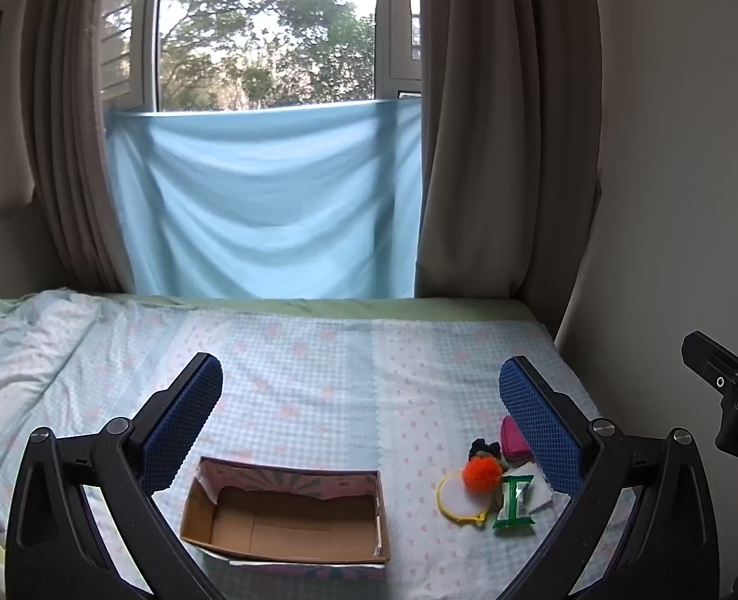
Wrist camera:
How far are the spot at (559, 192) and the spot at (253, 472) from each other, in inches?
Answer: 42.5 inches
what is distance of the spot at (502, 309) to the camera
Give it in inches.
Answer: 40.9 inches
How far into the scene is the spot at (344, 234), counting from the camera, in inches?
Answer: 47.1 inches
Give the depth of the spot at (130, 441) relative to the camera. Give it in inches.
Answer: 2.6 inches
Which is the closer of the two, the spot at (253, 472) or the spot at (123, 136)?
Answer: the spot at (253, 472)
